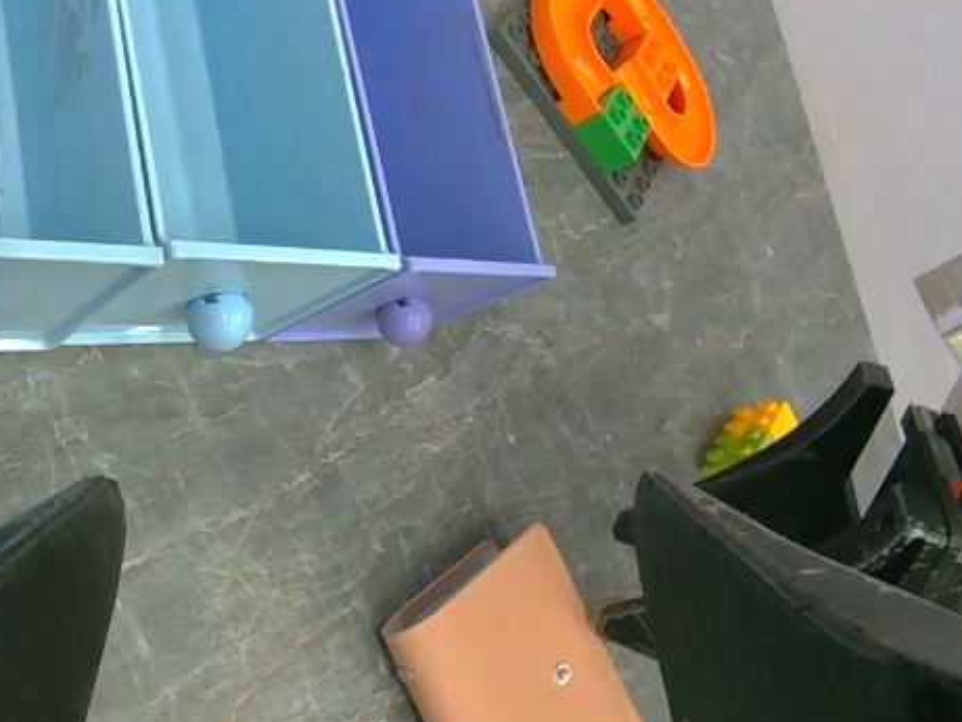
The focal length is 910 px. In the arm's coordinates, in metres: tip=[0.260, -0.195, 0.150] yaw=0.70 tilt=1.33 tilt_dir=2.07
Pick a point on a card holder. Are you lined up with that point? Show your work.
Card holder: at (498, 651)
Going straight down, the gripper lands at: (53, 593)
Gap right in the image ≈ 0.150 m
Gap up in the image ≈ -0.010 m
Image right, in the arm's axes = (cos(yaw), sin(yaw)) = (cos(0.70), sin(0.70)) = (0.765, 0.644)
Image up, in the arm's axes = (-sin(yaw), cos(yaw)) = (-0.644, 0.765)
Move = gap right × image right + gap up × image up = 0.150 × (0.765, 0.644) + (-0.010) × (-0.644, 0.765) = (0.121, 0.089) m
New position = tip + move = (0.260, -0.195) + (0.121, 0.089) = (0.381, -0.106) m
Length of the move = √(0.121² + 0.089²) = 0.150 m
Lined up (within 0.02 m)? 0.150 ≥ 0.02, so no
